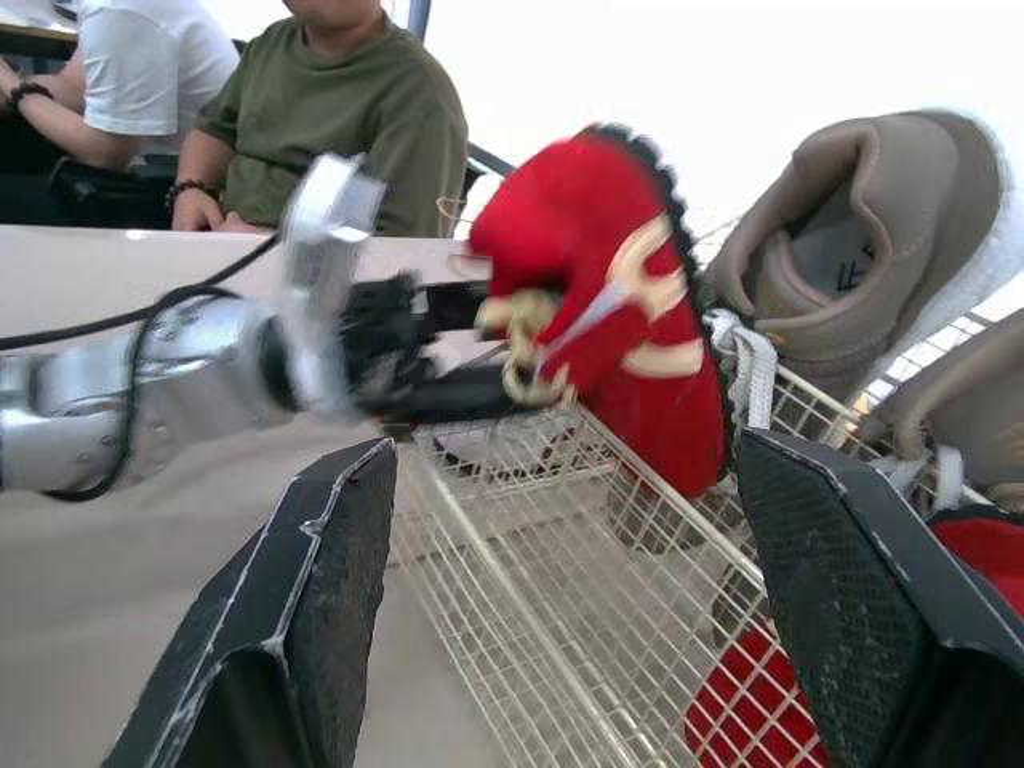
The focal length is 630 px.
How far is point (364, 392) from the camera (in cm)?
27.1
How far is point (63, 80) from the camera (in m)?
1.169
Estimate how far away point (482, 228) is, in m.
0.234
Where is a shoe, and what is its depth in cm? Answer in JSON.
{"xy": [887, 231], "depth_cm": 23.1}
